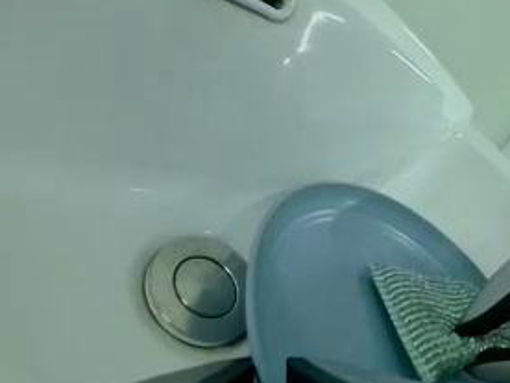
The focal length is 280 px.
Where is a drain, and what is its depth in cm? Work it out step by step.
Position in the image: (194, 282)
Endpoints: (194, 237), (194, 345)
Size in pixels = 345 - 237 = 108 px
True size: about 5.4 cm
Distance = focal length * true size / size in pixels = 280 * 5.4 / 108 = 14.0 cm
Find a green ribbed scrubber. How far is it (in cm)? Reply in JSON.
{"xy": [424, 308], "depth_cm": 15.8}
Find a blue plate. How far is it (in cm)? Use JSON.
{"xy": [313, 302], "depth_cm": 14.7}
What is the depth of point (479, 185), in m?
0.259
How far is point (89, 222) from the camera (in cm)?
12.0
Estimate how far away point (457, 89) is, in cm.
37.1
